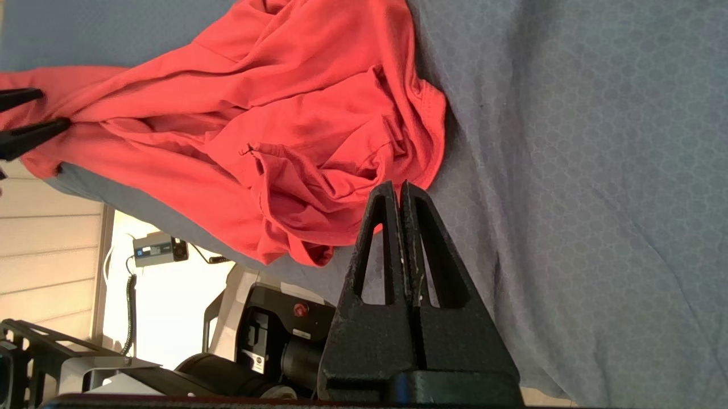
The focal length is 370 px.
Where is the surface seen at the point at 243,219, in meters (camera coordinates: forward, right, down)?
(0.310, -0.105, 0.012)

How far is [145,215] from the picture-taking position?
0.429 meters

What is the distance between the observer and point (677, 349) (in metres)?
0.193

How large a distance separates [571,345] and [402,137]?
0.161 meters

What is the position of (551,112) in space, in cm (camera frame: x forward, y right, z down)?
(21.0, 10.6, -5.4)

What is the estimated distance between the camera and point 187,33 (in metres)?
0.330

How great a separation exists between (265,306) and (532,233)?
0.625 meters

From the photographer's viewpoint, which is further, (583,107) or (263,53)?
(263,53)

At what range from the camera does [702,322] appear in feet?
0.611

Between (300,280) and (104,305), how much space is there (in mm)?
1399

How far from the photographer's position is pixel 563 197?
0.211 m

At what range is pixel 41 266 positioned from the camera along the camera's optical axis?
1169mm

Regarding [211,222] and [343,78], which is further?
[211,222]

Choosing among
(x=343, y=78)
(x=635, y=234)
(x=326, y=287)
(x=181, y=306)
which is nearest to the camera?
(x=635, y=234)

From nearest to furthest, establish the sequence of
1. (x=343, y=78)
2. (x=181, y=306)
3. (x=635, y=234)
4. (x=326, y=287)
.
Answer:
(x=635, y=234) < (x=343, y=78) < (x=326, y=287) < (x=181, y=306)

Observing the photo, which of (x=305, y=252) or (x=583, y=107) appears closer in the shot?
(x=583, y=107)

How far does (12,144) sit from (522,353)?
0.503m

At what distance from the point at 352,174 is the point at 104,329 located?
1573mm

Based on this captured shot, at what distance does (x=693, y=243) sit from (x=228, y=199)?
12.31 inches

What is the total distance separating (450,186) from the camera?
235 mm

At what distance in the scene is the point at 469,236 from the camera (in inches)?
9.10

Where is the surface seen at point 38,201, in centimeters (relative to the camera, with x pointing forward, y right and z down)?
(113.0, -103.3, -1.4)

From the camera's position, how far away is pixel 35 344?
1.779 ft
